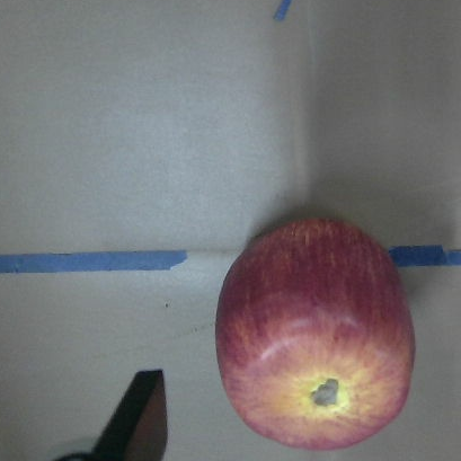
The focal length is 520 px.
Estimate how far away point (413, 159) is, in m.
0.20
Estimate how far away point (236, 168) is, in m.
0.21
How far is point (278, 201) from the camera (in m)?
0.22
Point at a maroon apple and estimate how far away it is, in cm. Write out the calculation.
Pixel: (315, 328)
Opposite edges: (216, 351), (411, 318)
Size in pixels = √((411 - 216)² + (351 - 318)²) = 198 px
True size ≈ 7.0 cm
Depth = focal length · true size / size in pixels = 520 · 7.0 / 198 = 18.4 cm
